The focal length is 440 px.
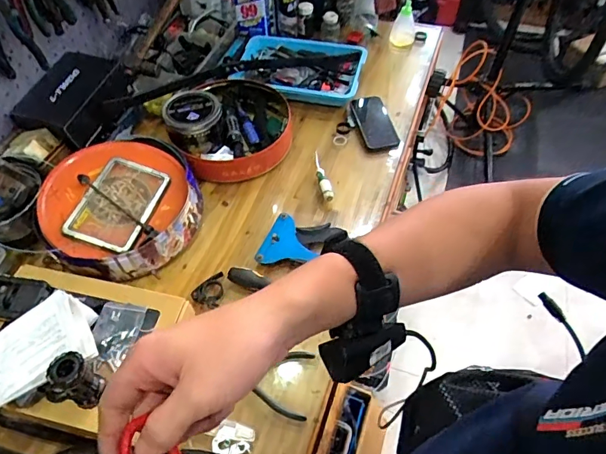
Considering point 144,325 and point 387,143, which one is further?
point 387,143

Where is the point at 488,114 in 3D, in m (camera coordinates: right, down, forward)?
(1.010, -0.613, 2.393)

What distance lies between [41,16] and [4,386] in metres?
0.688

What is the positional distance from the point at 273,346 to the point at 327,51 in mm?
1074

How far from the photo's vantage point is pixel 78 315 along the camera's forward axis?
661 millimetres

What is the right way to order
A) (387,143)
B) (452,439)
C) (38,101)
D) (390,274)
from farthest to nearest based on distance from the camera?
(387,143) > (38,101) > (452,439) > (390,274)

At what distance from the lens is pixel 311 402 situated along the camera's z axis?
2.194 ft

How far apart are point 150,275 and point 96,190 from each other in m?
0.189

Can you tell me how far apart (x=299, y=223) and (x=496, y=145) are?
1.792 m

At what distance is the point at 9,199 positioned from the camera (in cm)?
81.6

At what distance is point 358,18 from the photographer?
1.323m

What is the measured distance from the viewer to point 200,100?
3.151ft

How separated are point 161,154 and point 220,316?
704 millimetres

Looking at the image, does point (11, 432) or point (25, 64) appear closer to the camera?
point (11, 432)

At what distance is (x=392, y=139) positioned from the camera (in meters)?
1.056

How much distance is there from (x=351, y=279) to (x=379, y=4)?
119.0 centimetres

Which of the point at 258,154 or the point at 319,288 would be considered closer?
the point at 319,288

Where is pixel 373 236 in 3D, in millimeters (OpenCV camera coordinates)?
(53, 7, 334)

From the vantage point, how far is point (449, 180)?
2208 mm

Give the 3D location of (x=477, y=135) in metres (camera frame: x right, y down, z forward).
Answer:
(0.889, -0.465, 2.243)

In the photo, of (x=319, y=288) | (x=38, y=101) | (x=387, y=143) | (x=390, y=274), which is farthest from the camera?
(x=387, y=143)

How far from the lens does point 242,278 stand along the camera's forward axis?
783mm

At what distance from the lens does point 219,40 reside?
118.5 cm
